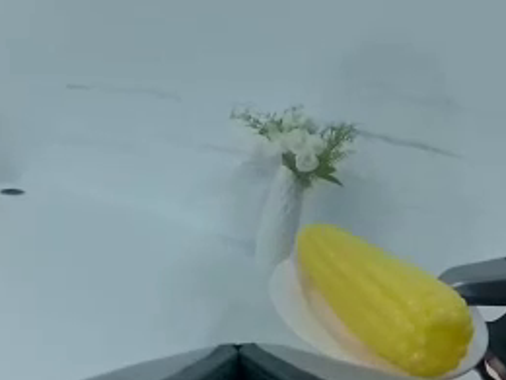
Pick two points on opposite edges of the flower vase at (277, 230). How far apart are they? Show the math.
Actual span ≈ 18.5 cm
Endpoints: (268, 268), (291, 174)
Apparent span = √((291 − 268)² + (268 − 174)²) = 97 px
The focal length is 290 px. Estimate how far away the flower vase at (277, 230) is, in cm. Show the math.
Distance = focal length × actual span / apparent span = 290 × 18.5 / 97 = 55.3 cm
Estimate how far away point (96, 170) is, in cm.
77.4
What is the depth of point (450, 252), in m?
0.616
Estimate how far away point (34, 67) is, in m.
0.774
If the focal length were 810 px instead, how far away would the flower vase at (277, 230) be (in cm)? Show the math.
Distance = focal length × actual span / apparent span = 810 × 18.5 / 97 = 154.5 cm
